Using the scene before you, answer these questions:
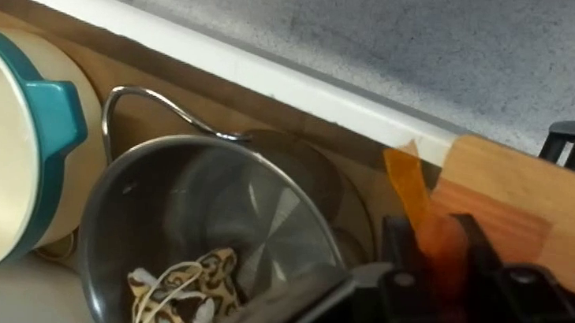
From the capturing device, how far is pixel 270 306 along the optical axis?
4.69 inches

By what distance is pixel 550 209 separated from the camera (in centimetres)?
16.8

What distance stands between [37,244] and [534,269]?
0.861ft

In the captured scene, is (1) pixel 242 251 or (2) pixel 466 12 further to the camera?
(2) pixel 466 12

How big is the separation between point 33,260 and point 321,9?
1.843 feet

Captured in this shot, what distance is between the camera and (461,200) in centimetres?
17.8

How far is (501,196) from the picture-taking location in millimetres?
174

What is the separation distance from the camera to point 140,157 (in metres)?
0.266

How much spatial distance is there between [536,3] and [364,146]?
0.520 m

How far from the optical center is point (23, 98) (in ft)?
0.907

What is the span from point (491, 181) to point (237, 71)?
103 mm

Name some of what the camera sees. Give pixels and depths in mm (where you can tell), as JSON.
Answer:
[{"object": "metal pot", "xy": [192, 192], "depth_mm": 316}, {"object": "orange strip", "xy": [408, 180]}, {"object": "toy", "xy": [443, 247]}]

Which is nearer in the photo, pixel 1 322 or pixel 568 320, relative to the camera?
pixel 568 320

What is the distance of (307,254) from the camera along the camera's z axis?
11.63 inches

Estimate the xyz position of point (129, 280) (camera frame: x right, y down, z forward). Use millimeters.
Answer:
(-77, 58, 289)

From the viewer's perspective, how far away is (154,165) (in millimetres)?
285

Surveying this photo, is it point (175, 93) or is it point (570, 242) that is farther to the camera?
point (175, 93)

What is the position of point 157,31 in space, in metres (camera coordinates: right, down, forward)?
(-0.051, -0.052, 0.241)
